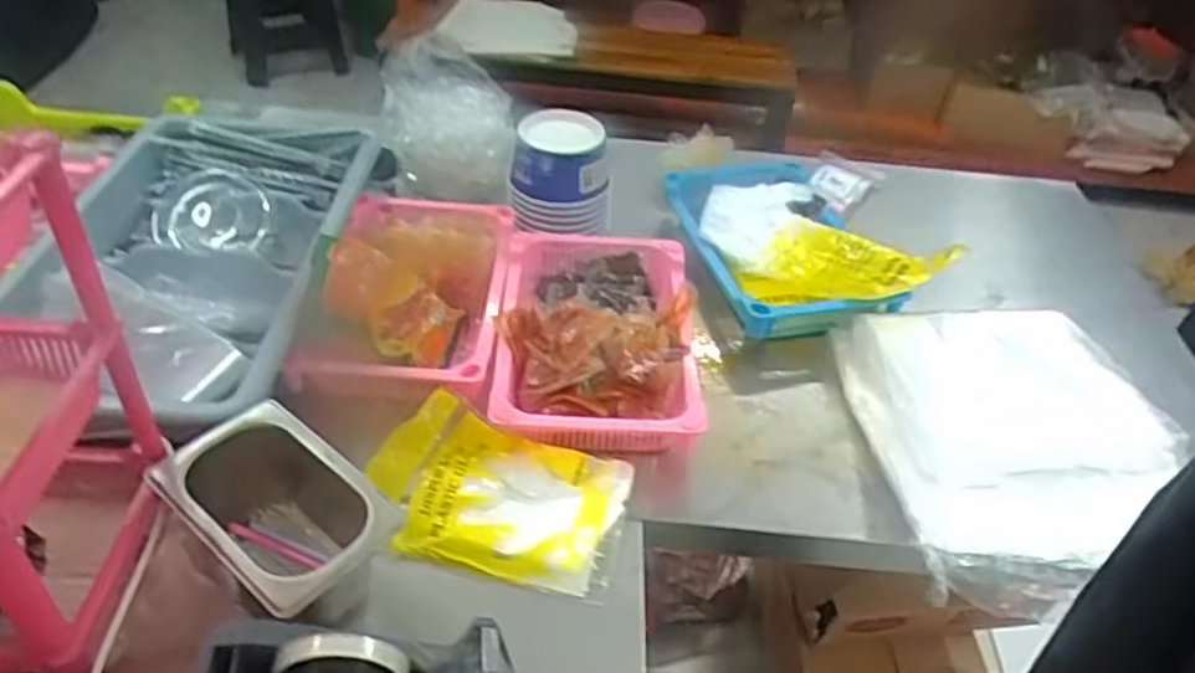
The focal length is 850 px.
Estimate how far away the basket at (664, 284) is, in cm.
86.6
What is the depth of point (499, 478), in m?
0.697
